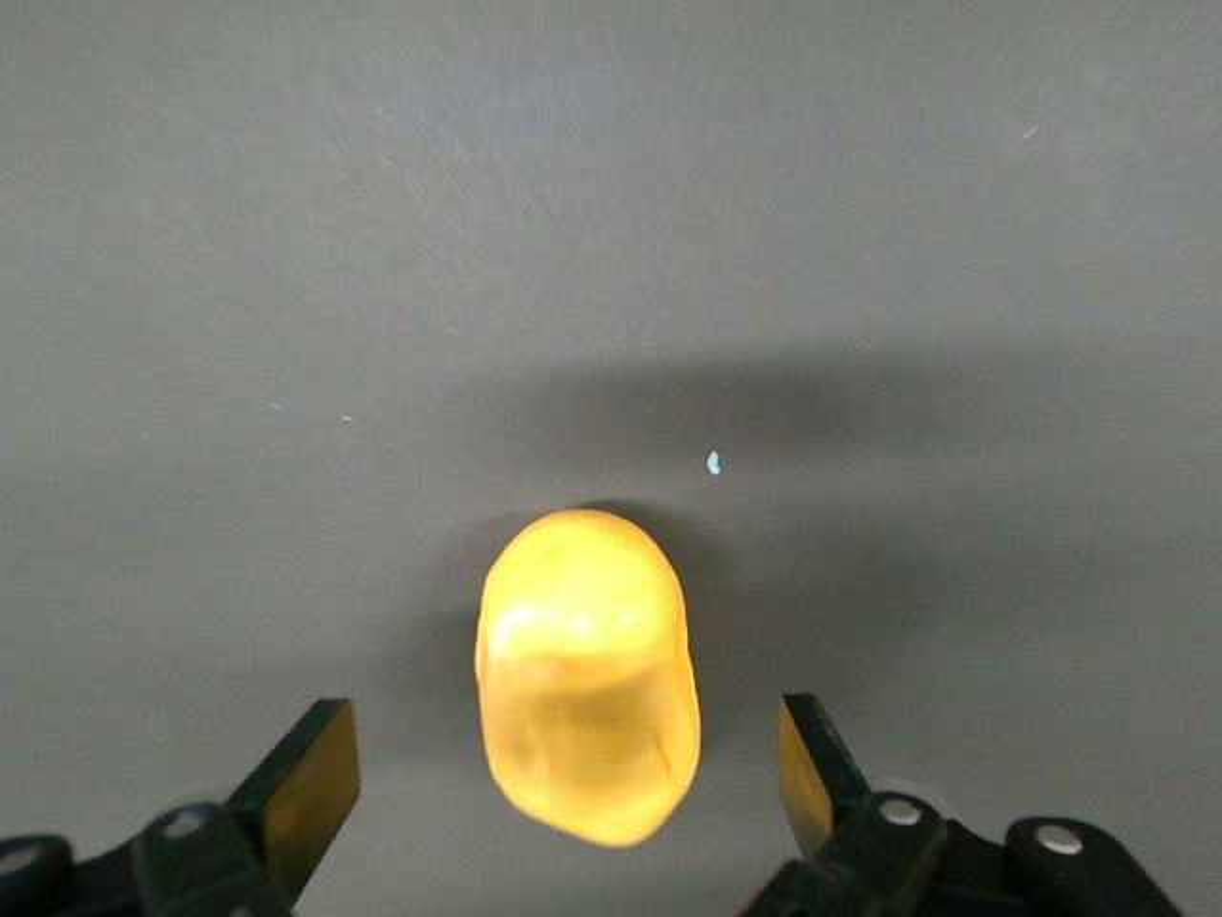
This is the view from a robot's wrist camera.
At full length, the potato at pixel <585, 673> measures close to 3.5 inches.
